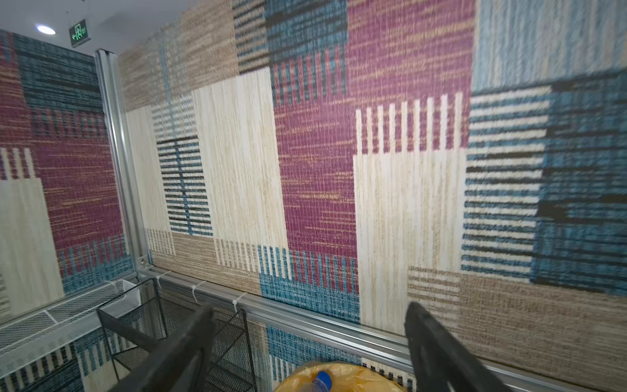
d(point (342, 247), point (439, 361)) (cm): 29.7
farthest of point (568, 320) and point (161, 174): point (161, 174)
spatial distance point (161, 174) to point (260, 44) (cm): 39.1
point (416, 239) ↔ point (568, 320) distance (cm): 17.8
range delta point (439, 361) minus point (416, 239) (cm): -24.1
